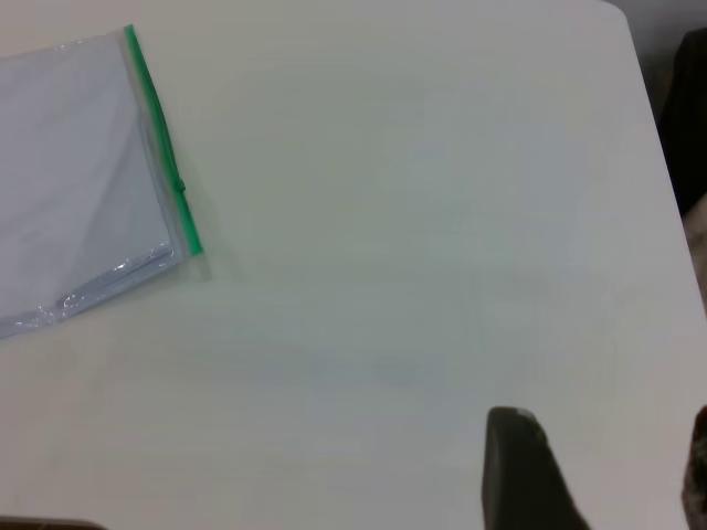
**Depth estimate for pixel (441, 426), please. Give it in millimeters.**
483 mm

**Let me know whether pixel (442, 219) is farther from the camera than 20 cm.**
Yep

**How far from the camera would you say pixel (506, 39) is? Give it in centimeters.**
69.2 cm

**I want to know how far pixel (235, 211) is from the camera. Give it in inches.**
22.5 in

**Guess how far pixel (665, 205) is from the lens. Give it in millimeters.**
587 mm

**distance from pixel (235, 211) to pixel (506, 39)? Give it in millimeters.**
340 mm

